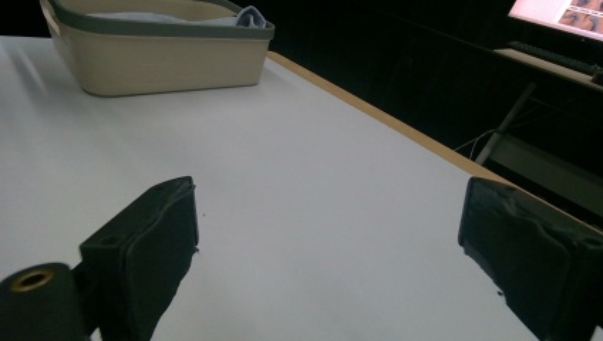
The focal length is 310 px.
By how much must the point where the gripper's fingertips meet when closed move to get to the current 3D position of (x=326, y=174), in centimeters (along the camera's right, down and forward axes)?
(1.9, -0.2, 22.5)

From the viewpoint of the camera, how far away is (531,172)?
58.32 inches

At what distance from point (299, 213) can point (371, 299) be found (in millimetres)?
93

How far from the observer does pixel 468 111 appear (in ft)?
5.268

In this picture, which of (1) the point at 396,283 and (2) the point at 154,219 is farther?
(1) the point at 396,283

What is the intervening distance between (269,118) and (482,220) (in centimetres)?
35.0

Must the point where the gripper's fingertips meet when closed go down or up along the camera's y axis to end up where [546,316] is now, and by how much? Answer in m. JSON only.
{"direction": "down", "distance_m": 0.024}

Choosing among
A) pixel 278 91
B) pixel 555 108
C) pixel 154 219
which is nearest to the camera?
pixel 154 219

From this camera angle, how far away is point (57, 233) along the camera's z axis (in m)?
0.205

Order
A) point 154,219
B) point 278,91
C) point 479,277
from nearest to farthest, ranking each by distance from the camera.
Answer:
point 154,219 < point 479,277 < point 278,91

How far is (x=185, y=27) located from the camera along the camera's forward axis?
0.360 m

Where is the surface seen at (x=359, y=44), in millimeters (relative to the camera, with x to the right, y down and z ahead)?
(285, -616, 1511)

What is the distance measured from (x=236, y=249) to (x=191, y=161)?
11.5 centimetres

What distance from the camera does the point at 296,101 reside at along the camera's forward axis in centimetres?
48.0

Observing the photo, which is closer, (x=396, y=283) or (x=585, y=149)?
(x=396, y=283)

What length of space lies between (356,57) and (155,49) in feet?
4.396

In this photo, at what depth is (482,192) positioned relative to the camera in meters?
0.083

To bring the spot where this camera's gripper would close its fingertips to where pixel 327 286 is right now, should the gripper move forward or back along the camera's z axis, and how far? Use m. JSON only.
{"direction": "forward", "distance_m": 0.109}

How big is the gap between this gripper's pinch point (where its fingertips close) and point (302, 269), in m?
0.134

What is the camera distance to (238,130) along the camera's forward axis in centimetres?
37.0

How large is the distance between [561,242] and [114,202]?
26.5 cm

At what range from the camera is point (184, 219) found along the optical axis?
80mm

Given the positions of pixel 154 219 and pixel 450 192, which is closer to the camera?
pixel 154 219

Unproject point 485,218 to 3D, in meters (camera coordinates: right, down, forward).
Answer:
(0.049, 0.013, 0.082)

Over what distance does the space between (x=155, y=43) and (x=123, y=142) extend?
0.424 feet

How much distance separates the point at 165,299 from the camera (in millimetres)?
73

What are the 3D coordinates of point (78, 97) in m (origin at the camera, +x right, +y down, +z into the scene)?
(-0.251, -0.083, 0.346)
